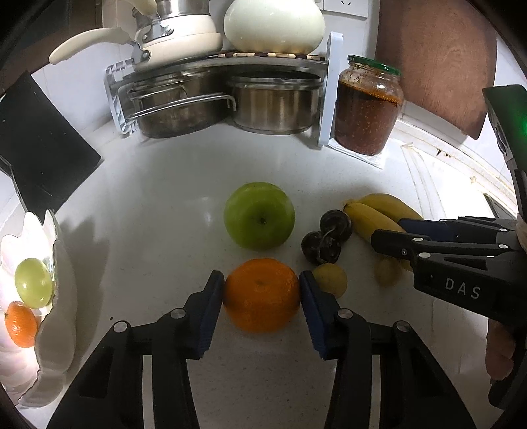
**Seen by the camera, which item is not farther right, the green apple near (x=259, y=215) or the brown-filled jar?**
the green apple

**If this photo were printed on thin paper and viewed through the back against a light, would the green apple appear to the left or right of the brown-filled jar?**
right

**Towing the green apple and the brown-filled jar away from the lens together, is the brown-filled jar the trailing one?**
no

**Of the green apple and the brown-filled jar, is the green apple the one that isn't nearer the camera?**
no

